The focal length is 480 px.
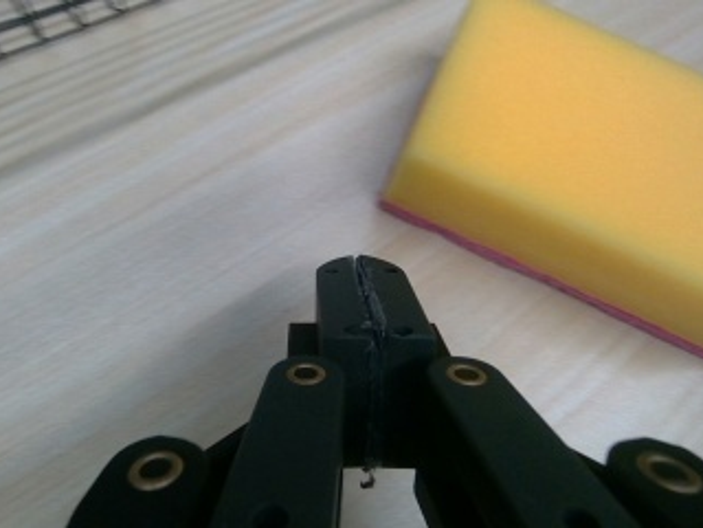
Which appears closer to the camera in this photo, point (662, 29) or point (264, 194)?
point (264, 194)

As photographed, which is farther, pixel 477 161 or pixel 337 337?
pixel 477 161

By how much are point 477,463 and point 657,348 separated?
118 millimetres

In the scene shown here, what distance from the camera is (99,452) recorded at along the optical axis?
0.107 meters

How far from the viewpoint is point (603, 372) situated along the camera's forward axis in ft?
0.460

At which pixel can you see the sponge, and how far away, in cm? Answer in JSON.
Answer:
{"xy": [607, 174], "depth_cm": 12.7}

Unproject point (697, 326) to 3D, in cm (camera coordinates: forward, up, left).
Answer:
(13.5, -1.7, -9.3)

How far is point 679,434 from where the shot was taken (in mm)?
138

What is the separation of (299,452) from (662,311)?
0.122 metres

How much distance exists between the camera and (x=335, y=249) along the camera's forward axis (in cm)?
13.7

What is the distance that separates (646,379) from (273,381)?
12.2 centimetres

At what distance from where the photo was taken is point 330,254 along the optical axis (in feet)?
0.448

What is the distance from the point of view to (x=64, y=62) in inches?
5.50

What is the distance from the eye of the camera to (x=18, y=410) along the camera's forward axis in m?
0.107

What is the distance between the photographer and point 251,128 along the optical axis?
5.72 inches

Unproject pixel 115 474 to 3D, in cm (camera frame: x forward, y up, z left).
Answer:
(5.3, -2.4, 2.7)

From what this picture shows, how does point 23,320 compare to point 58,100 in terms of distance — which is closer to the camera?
point 23,320

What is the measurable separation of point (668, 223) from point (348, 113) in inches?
3.70
